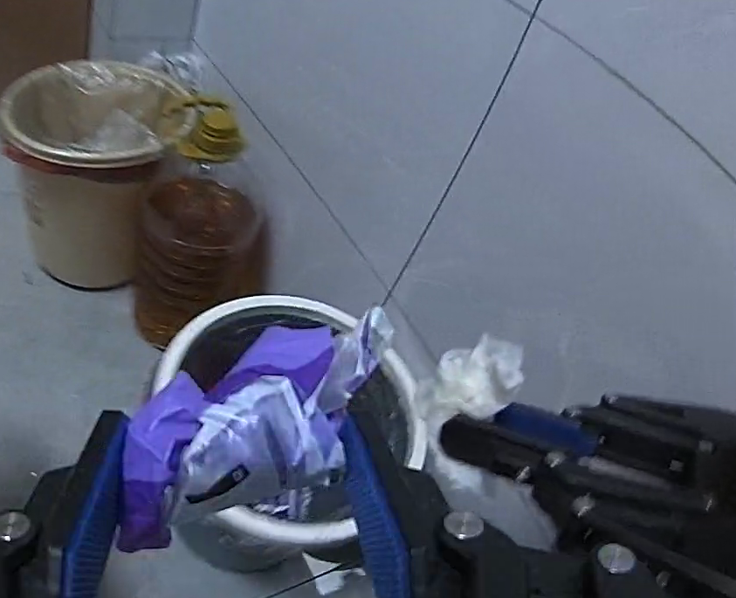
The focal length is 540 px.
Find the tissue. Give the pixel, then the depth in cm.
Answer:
(477,376), 20.6 cm

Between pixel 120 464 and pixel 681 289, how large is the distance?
327 millimetres

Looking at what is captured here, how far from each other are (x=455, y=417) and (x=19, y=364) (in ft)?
2.169

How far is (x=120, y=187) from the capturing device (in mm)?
606

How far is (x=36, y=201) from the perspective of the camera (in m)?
0.611

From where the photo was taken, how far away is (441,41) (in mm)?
411

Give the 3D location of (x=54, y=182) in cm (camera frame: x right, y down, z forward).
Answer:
(-38.3, -14.7, 57.2)

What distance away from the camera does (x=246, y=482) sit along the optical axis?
110 mm

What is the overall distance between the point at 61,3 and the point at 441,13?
76.3 cm

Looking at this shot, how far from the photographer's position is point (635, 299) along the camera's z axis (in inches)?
13.02

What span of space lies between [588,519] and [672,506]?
0.104 feet

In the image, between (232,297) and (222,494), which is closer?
(222,494)

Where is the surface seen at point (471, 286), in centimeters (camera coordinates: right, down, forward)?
(8.9, -1.0, 45.1)

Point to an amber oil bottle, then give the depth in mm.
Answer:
(198,252), 606 mm

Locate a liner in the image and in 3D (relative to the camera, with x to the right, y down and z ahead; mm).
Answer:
(113, 130), at (-352, -241, 668)

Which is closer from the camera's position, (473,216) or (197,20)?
(473,216)

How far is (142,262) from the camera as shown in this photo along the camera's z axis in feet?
2.114

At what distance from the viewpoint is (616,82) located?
30.4 cm

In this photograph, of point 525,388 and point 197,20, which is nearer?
point 525,388

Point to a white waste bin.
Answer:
(409,392)

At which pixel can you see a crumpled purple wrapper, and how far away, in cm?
[254,429], 11.1 cm

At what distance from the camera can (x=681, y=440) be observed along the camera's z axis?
0.182 m
